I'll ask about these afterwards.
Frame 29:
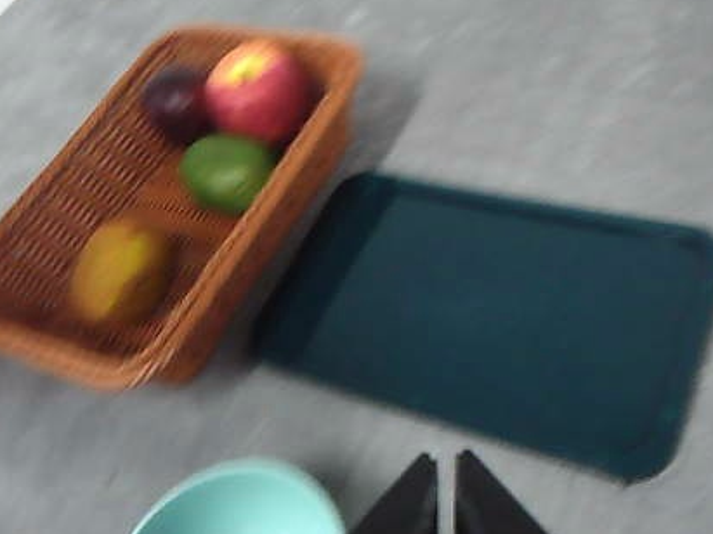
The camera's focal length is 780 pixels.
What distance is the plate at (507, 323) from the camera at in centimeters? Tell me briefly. 45.0 cm, roughly.
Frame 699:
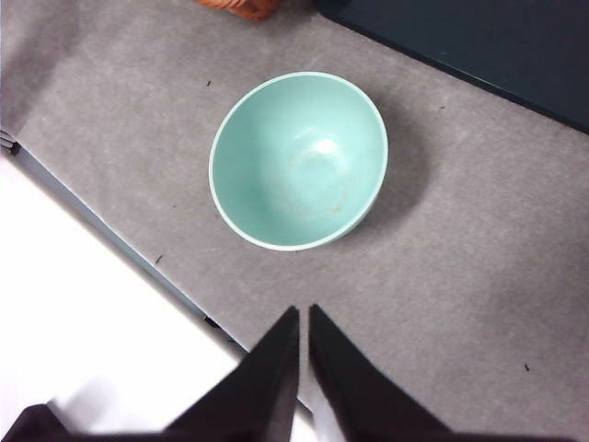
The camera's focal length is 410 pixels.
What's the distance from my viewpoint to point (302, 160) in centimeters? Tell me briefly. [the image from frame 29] 50.9 cm.
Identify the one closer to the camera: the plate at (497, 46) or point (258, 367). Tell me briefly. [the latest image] Point (258, 367) is nearer.
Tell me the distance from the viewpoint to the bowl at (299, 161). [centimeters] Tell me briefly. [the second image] It's about 31.9 cm away.
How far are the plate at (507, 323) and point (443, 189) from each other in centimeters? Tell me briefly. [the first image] Around 11.8 cm.
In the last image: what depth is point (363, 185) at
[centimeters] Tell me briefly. Its depth is about 28.9 cm.
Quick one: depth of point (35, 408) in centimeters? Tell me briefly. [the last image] The depth is 33.7 cm.
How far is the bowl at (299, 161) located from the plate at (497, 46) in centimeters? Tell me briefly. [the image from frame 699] About 16.2 cm apart.
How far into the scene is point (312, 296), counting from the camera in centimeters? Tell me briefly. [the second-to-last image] Around 51.2 cm.
